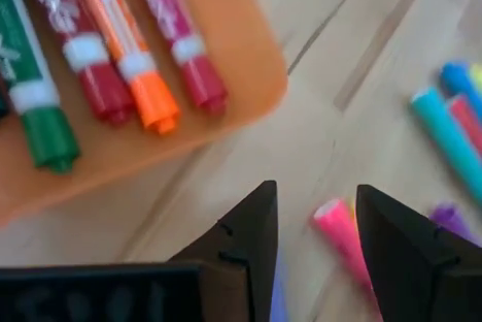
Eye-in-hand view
In this wrist-cam shot, is the pink marker at pixel (342, 239) on the left or the right side of the fingers?

Right

What's the range from the camera to the pink marker at pixel (342, 239)?

184 millimetres

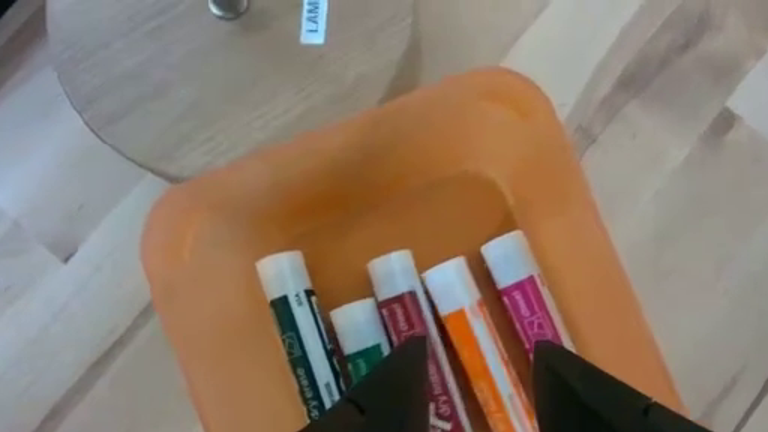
In this wrist-cam shot, is the orange bin at pixel (378, 195) on the left or the right side of the fingers?

Left

What's the range from the camera to the orange bin at pixel (378, 195)?

205 millimetres

